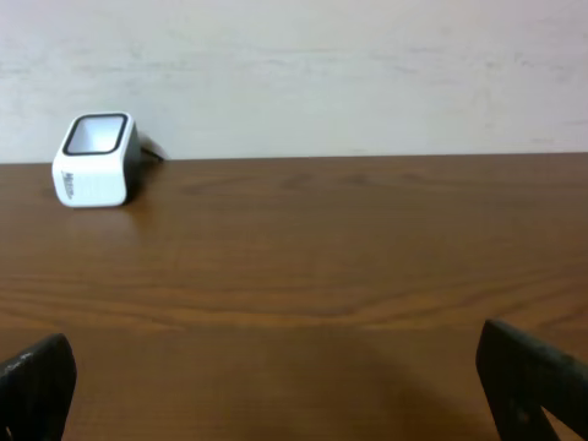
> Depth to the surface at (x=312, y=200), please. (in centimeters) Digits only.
49.7
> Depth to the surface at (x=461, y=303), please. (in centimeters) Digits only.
34.2
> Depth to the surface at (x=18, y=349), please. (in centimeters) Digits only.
29.5
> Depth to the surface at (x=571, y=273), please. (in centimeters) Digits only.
37.4
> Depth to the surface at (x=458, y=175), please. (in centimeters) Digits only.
55.2
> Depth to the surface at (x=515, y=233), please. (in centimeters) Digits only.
43.2
